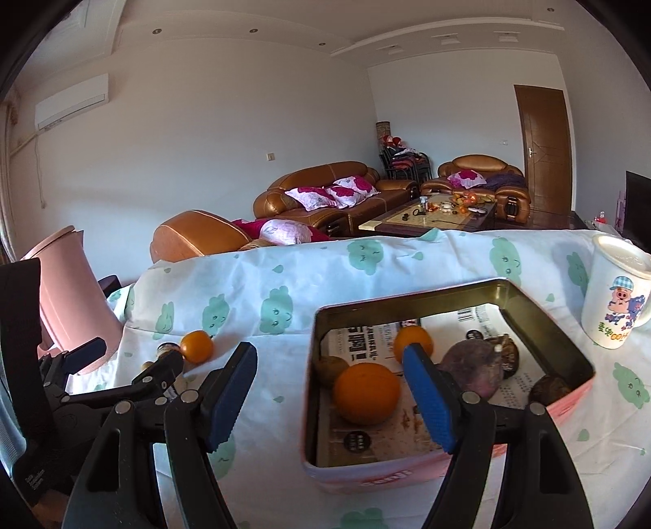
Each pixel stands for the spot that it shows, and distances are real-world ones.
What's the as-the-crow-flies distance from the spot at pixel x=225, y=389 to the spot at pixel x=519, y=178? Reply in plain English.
150.0 inches or so.
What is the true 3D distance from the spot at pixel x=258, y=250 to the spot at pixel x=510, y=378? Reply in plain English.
roughly 13.4 inches
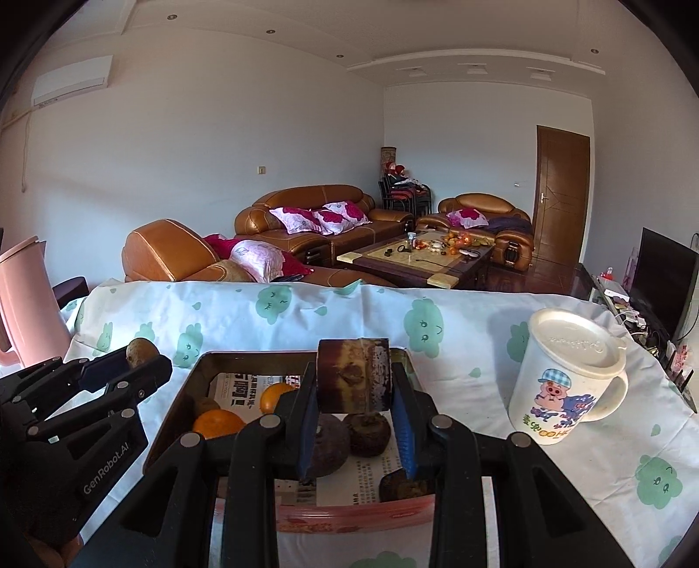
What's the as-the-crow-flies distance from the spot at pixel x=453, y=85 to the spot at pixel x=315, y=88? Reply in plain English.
89.0 inches or so.
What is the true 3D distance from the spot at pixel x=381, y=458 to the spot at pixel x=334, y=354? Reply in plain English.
roughly 5.1 inches
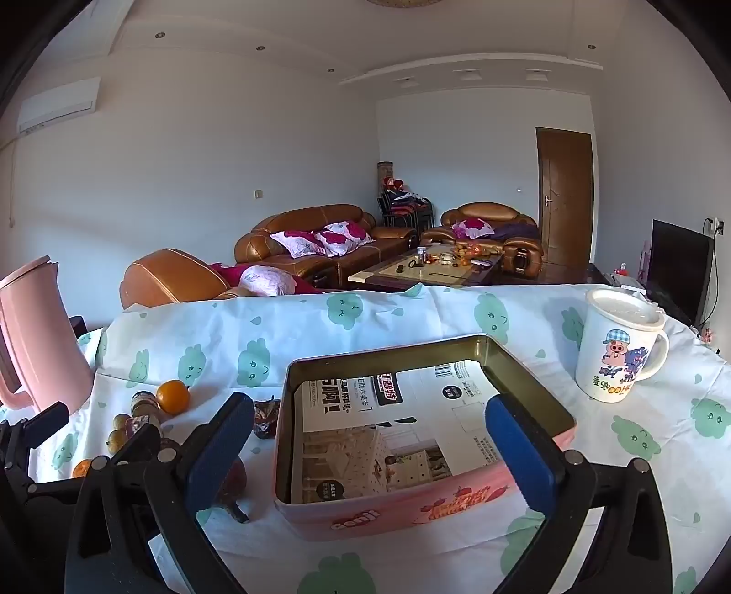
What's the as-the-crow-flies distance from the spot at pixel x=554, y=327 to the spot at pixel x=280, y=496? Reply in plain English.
13.3 inches or so.
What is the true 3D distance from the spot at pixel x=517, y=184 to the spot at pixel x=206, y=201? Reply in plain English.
roughly 158.1 inches
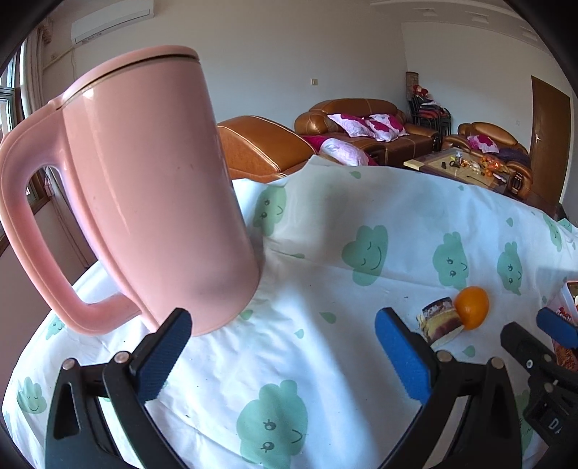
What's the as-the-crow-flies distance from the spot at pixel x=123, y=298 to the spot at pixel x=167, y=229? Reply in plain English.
3.0 inches or so.
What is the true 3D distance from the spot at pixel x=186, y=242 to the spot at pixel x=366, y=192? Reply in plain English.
roughly 7.1 inches
